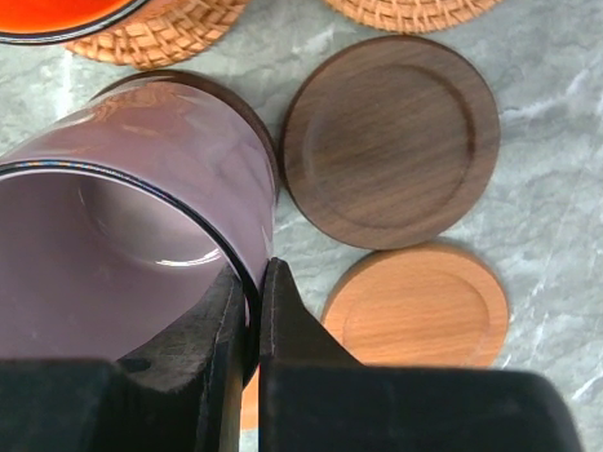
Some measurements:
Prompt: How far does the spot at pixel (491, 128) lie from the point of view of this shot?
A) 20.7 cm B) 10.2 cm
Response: A

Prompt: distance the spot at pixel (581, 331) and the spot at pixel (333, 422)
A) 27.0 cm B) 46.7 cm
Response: A

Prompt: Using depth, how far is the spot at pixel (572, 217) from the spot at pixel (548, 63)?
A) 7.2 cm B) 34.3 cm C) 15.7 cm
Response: A

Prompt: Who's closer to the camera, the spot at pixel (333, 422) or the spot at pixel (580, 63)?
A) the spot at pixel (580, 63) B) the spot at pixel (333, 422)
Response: B

